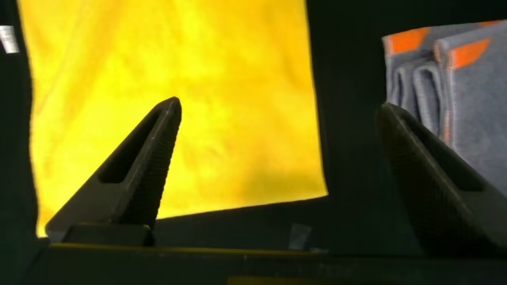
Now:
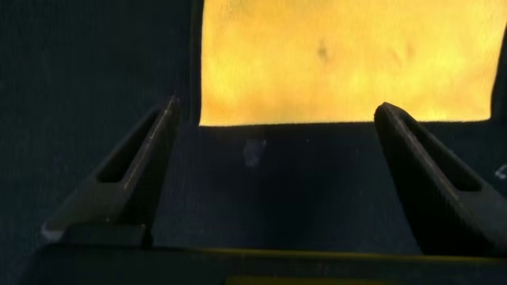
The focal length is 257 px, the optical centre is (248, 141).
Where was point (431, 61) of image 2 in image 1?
[260, 150]
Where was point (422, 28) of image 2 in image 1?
[243, 124]
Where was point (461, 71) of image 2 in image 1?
[296, 154]
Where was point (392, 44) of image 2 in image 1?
[215, 143]
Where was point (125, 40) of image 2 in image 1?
out of view
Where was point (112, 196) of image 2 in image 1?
on the gripper
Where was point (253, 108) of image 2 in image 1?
hidden
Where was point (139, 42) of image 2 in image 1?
out of view
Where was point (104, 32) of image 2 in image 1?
out of view
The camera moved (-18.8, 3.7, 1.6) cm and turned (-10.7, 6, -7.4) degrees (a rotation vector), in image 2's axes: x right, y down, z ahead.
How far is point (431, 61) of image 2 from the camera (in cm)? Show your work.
In image 1: (260, 150)
Lens distortion: small
Corrected for the turn = (260, 150) rotated by (10.7, -6, 7.4) degrees = (235, 102)
Disparity in x = 235 - 431 = -196 px
Pixels from centre = 235 - 248 = -13 px
Depth = (focal length · move right - pixels from centre · move ahead) / disparity = (257 · (-18.8) - (-13) · 1.6) / (-196) = (-4831.6 - (-20.8)) / (-196) = -4810.8 / (-196) = 24.5 cm
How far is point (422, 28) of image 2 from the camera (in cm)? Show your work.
In image 1: (243, 124)
Lens distortion: small
Corrected for the turn = (243, 124) rotated by (10.7, -6, 7.4) degrees = (221, 72)
Disparity in x = 221 - 422 = -201 px
Pixels from centre = 221 - 248 = -27 px
Depth = (focal length · move right - pixels from centre · move ahead) / disparity = (257 · (-18.8) - (-27) · 1.6) / (-201) = (-4831.6 - (-43.2)) / (-201) = -4788.4 / (-201) = 23.8 cm
